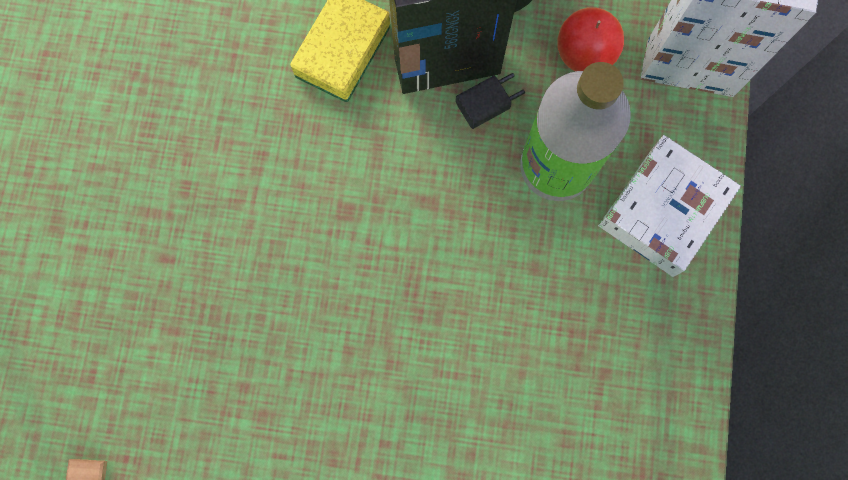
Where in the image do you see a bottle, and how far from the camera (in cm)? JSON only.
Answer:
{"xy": [575, 131], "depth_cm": 58.7}

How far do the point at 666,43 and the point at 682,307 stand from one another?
231 millimetres

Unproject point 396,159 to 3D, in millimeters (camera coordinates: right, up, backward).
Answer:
(-26, 75, -742)

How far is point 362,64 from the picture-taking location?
73.8cm

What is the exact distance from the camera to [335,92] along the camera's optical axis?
0.74 metres

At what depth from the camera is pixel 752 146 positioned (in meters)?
1.69

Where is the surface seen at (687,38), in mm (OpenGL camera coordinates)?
(219, 168, -666)

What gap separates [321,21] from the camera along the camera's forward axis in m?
0.74

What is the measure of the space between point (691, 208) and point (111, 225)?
0.52 m

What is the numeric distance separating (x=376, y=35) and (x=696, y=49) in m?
0.28

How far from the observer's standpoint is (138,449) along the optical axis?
0.69 m

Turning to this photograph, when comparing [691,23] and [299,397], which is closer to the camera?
[691,23]

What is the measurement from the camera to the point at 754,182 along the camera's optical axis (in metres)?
1.65

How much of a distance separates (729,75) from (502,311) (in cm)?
29.2

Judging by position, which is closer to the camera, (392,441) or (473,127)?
(392,441)

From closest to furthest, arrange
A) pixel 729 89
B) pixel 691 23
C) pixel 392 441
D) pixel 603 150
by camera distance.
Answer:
pixel 603 150, pixel 691 23, pixel 392 441, pixel 729 89

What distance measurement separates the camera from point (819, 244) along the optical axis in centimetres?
132.1

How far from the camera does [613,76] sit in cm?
55.2

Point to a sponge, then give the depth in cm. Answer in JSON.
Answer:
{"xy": [341, 46], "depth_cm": 73.5}
